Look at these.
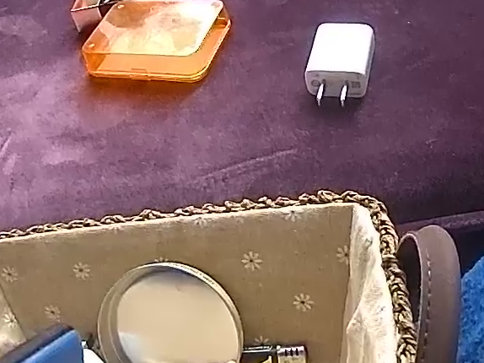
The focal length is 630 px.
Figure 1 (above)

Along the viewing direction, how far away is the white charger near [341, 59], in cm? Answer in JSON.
{"answer_cm": 32.6}
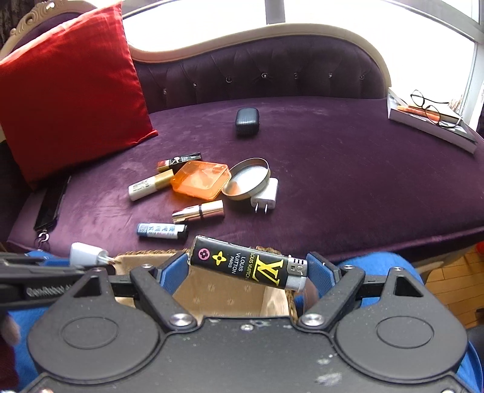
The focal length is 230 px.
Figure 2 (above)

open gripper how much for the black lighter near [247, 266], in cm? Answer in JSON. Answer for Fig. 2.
{"answer_cm": 1.9}
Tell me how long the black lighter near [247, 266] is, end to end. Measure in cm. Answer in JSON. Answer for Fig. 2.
{"answer_cm": 6.9}
